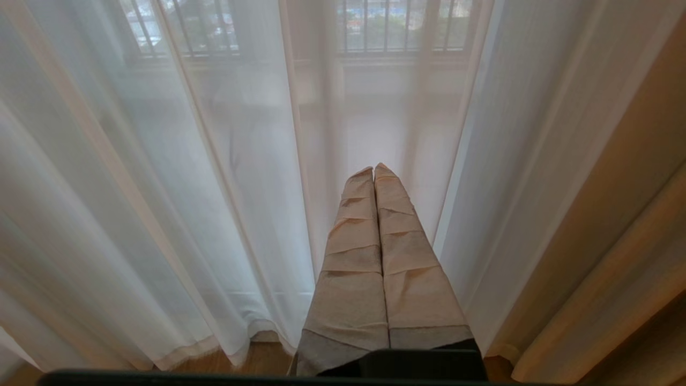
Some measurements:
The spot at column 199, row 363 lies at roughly 50 in from the camera.
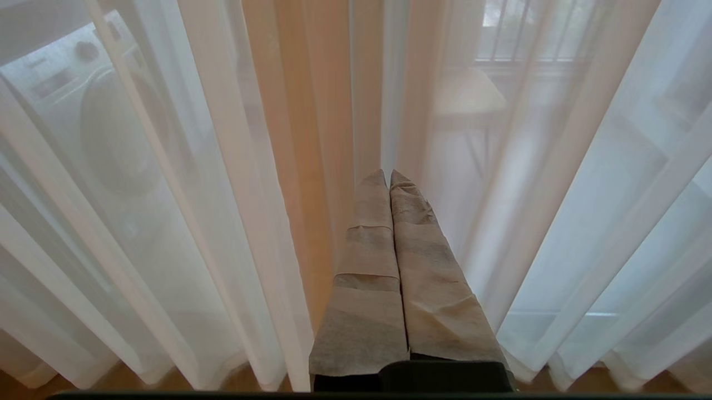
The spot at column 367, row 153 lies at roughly 24 in from the camera.
